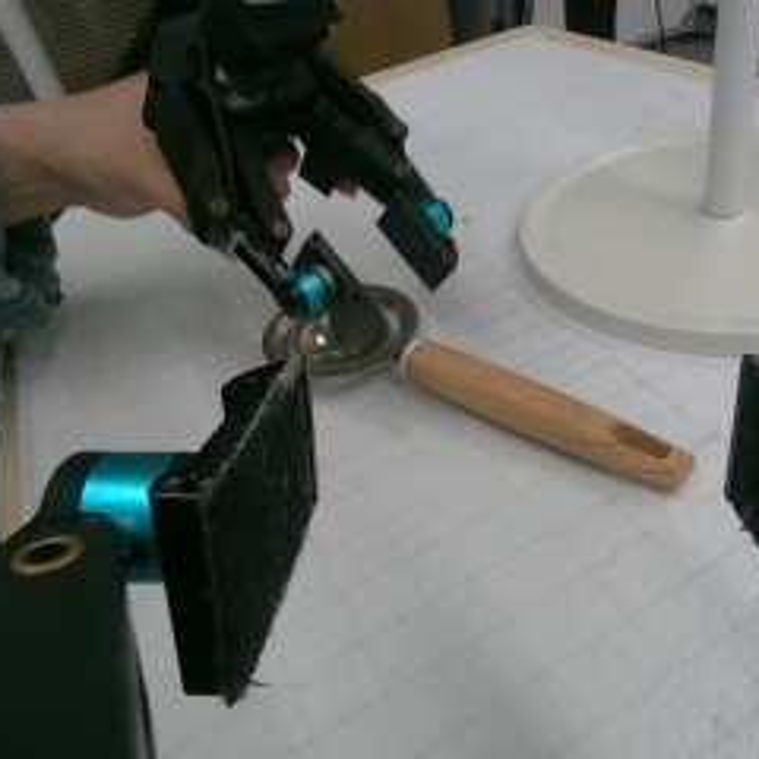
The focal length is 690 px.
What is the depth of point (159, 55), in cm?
25.3
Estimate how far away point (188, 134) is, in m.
0.25
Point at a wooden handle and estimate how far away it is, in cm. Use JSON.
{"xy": [488, 387], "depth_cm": 26.3}
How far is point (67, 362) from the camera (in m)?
0.36
